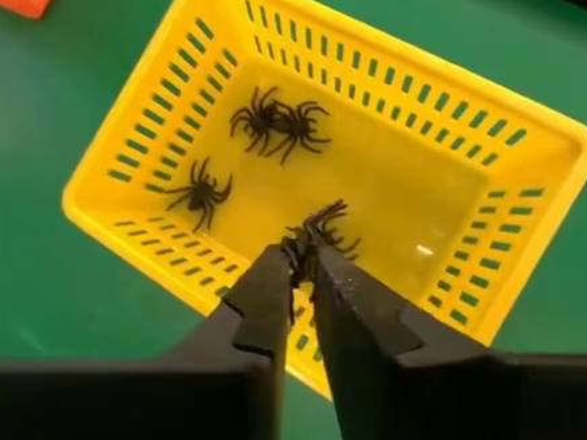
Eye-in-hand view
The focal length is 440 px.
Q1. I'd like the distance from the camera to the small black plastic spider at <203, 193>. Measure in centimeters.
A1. 20.8cm

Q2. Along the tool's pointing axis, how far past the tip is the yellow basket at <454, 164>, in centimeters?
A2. 8.6cm

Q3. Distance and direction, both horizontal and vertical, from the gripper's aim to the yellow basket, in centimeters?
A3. 6.9cm right, 0.2cm up

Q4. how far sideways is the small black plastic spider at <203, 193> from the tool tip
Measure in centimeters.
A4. 4.2cm left

